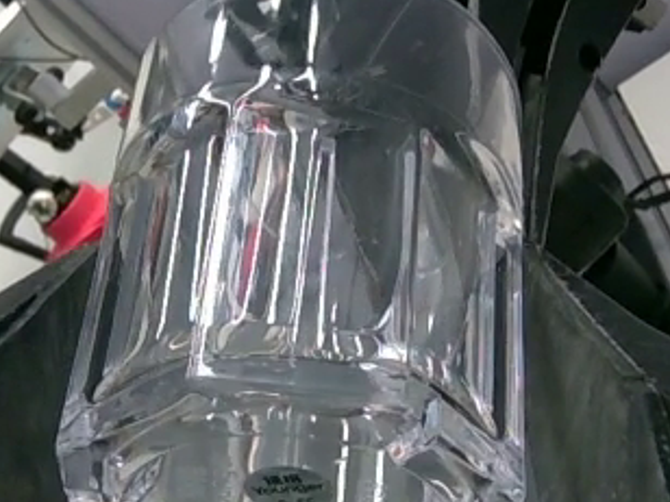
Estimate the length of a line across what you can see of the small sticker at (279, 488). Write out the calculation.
Physical size ≈ 1.1 cm
Opposite edges: (246, 488), (331, 488)
Size in the image = 331 - 246 = 85 px
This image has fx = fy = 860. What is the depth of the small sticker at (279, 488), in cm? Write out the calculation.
Distance = focal length · physical size / size in the image = 860 · 1.1 / 85 = 11.1 cm
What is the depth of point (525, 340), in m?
0.140
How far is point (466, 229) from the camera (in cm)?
12.9
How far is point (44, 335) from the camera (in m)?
0.117
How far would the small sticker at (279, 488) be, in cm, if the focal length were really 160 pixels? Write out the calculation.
Distance = focal length · physical size / size in the image = 160 · 1.1 / 85 = 2.1 cm
